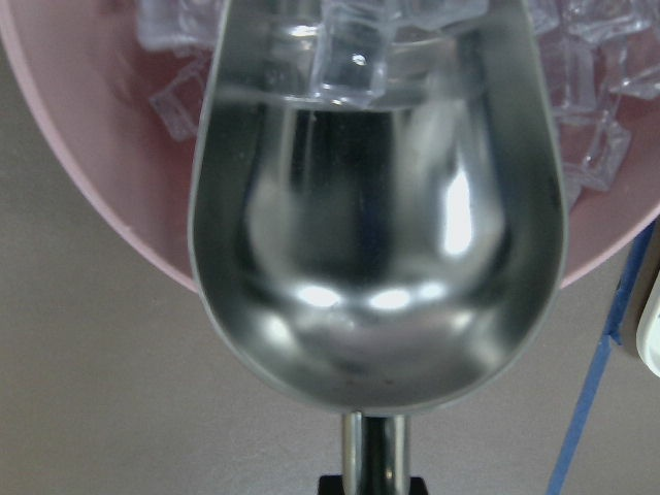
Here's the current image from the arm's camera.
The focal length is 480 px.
How far does pixel 545,465 lie from the point of view of this shot (m)? Reply in plain English.
Answer:
Somewhere near 0.306 m.
How far does the scoop @ 377,258 lie from the point of view of this shot (m)? Reply in plain English.
Answer:
Somewhere near 0.144 m.
How far does pixel 293,159 lie from the point of view of this shot (m)? Reply in plain English.
Answer:
Somewhere near 0.149 m.
How far does pixel 638,201 lie from the point of view of this shot (m)? Reply in plain English.
Answer:
Somewhere near 0.151 m.
